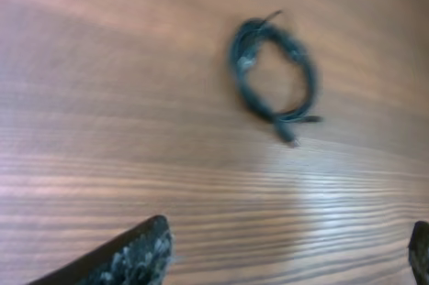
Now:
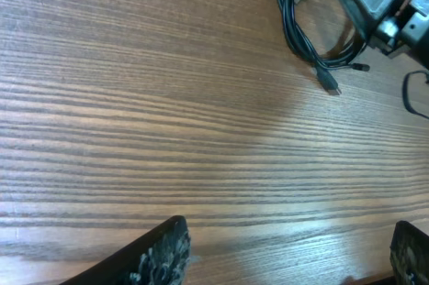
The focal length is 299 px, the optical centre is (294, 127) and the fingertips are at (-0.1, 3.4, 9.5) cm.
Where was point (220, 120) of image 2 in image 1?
[186, 179]
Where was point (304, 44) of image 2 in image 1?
[260, 102]
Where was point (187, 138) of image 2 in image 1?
[154, 200]
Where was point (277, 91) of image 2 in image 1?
[239, 148]
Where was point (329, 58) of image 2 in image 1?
[284, 113]
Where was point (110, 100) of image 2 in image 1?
[70, 167]
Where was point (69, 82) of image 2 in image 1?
[27, 152]
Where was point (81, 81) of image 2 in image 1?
[40, 150]
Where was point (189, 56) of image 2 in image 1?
[151, 121]
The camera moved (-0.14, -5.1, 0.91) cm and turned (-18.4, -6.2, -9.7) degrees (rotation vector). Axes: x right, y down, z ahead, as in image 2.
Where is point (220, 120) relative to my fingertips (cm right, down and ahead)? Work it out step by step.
Match in image 1: (186, 179)
Lens distortion: small
Corrected for the turn = (186, 179) rotated by (18.4, 6.2, 9.7) degrees = (222, 67)
Disparity in y = 67 − 120 = -53 px
Pixels from centre = 67 − 127 = -60 px
Depth = (focal length × move down − pixels from centre × move ahead) ÷ disparity = (299 × (-5.1) − (-60) × 0.91) ÷ (-53) = (-1524.9 − (-54.6)) ÷ (-53) = -1470.3 ÷ (-53) = 27.7 cm
Right of the camera = (x − centre x) × depth ÷ focal length = (220 − 294) × 27.7 ÷ 299 = -6.9 cm
Down from the camera = (y − centre y) × depth ÷ focal length = (120 − 127) × 27.7 ÷ 299 = -0.6 cm
From the fingertips = (right, down, depth) − fingertips = (-6.9, -0.6, 27.7) − (-0.1, 3.4, 9.5) = (-6.8, -4.0, 18.2) cm
Between the fingers? no
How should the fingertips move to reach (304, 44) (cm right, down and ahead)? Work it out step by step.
Match in image 1: (260, 102)
Lens distortion: small
Corrected for the turn = (260, 102) rotated by (18.4, 6.2, 9.7) degrees = (305, -3)
Disparity in y = -3 − 44 = -47 px
Pixels from centre = -3 − 127 = -130 px
Depth = (focal length × move down − pixels from centre × move ahead) ÷ disparity = (299 × (-5.1) − (-130) × 0.91) ÷ (-47) = (-1524.9 − (-118.3)) ÷ (-47) = -1406.6 ÷ (-47) = 29.9 cm
Right of the camera = (x − centre x) × depth ÷ focal length = (304 − 294) × 29.9 ÷ 299 = 1.0 cm
Down from the camera = (y − centre y) × depth ÷ focal length = (44 − 127) × 29.9 ÷ 299 = -8.3 cm
From the fingertips = (right, down, depth) − fingertips = (1.0, -8.3, 29.9) − (-0.1, 3.4, 9.5) = (1.1, -11.7, 20.4) cm
Between the fingers? no
